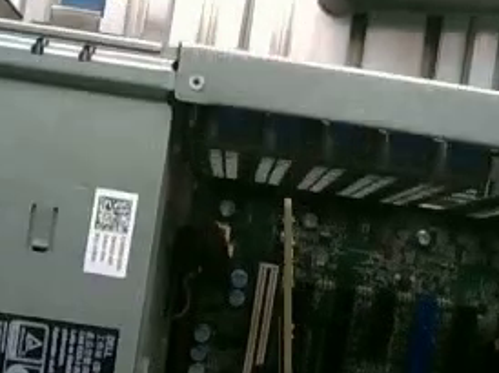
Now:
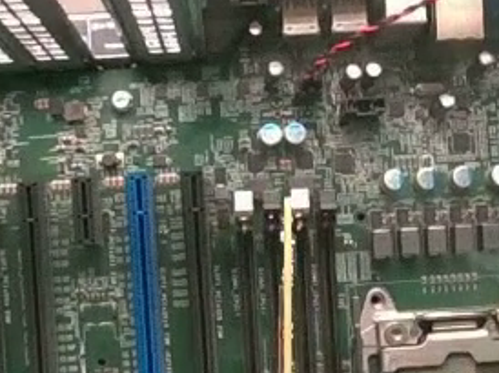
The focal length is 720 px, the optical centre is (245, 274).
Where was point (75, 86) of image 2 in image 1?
[391, 219]
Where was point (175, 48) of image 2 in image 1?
[485, 216]
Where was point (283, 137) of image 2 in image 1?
out of view
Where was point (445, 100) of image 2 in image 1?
out of view
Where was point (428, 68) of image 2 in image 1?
out of view
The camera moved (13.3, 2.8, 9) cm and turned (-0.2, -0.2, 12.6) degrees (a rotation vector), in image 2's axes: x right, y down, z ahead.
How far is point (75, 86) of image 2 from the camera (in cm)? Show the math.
Match in image 1: (391, 219)
Lens distortion: small
With the camera's turn undone = (391, 219) rotated by (0.2, 0.2, -12.6) degrees = (378, 186)
Shift in x = 378 - 75 = 303 px
Pixels from centre = 378 - 245 = 133 px
Depth = (focal length * move right - pixels from centre * move ahead) / shift = (720 * 13.3 - 133 * 9) / 303 = (9576 - 1197) / 303 = 8379 / 303 = 27.7 cm
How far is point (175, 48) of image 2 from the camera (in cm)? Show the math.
Match in image 1: (485, 216)
Lens distortion: small
With the camera's turn undone = (485, 216) rotated by (0.2, 0.2, -12.6) degrees = (469, 162)
Shift in x = 469 - 175 = 294 px
Pixels from centre = 469 - 245 = 224 px
Depth = (focal length * move right - pixels from centre * move ahead) / shift = (720 * 13.3 - 224 * 9) / 294 = (9576 - 2016) / 294 = 7560 / 294 = 25.7 cm
